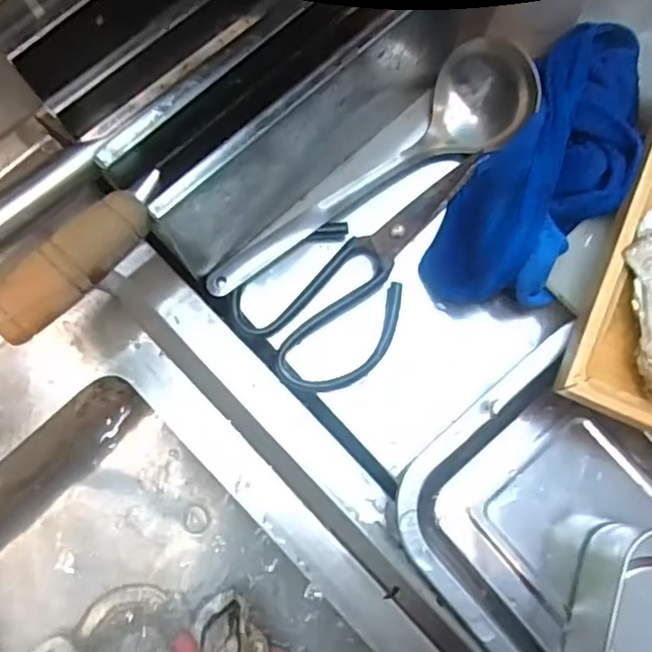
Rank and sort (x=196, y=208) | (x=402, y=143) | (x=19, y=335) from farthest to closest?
1. (x=402, y=143)
2. (x=196, y=208)
3. (x=19, y=335)

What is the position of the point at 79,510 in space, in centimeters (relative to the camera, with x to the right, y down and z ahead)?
(-19.6, 14.7, 50.5)

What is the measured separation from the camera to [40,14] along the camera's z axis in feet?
1.024

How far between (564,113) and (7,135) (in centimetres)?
32.7

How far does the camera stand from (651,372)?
1.088 ft

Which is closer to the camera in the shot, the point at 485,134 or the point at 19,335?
the point at 19,335

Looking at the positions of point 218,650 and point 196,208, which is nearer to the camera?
point 196,208

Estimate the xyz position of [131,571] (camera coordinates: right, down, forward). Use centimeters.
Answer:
(-15.5, 19.6, 50.5)

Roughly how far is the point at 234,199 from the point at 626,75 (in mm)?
268

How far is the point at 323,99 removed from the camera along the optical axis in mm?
390

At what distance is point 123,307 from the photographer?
40.8 cm

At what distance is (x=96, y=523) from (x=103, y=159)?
1.059ft

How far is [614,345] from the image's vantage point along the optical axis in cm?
35.3

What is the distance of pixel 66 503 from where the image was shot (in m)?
0.507

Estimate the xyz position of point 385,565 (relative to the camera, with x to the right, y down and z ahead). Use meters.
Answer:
(0.036, 0.143, 0.380)

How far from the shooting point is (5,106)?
34.7 cm

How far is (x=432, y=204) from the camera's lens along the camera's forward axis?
1.328 ft

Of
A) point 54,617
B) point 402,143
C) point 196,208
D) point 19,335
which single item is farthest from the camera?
point 54,617

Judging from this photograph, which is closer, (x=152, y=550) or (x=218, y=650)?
(x=218, y=650)

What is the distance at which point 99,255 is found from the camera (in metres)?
0.302

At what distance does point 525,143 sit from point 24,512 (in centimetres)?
45.7

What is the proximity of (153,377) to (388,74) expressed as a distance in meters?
0.243

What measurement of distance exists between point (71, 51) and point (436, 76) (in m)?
0.225
